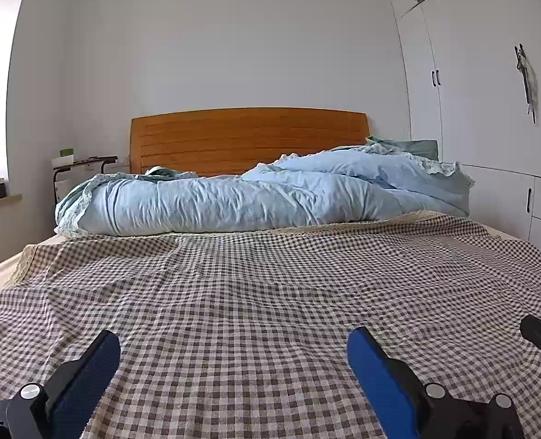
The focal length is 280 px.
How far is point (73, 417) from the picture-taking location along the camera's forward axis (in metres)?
0.052

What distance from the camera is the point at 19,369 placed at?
0.183 m

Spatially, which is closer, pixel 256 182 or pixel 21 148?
pixel 256 182

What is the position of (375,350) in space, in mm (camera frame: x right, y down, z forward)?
(39, 45, 89)

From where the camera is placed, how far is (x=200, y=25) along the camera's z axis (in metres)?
1.767

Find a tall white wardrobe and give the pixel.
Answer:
(490,96)

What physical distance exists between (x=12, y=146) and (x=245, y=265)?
1.645 m

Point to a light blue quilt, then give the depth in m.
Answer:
(236, 197), 0.810 m

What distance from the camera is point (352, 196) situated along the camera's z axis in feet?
2.541

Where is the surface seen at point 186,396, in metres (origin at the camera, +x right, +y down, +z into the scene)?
(-0.066, 0.146, 0.194)

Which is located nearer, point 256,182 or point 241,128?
point 256,182

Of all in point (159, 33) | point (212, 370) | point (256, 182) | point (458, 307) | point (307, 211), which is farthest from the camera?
point (159, 33)

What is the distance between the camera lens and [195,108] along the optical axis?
6.162 ft

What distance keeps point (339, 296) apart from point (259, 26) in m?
2.136

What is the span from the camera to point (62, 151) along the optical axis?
147.7 cm

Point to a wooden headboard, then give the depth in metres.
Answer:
[245,136], 1.897 metres

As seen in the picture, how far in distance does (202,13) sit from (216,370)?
7.770ft

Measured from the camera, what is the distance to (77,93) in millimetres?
1700

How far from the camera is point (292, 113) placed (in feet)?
6.321
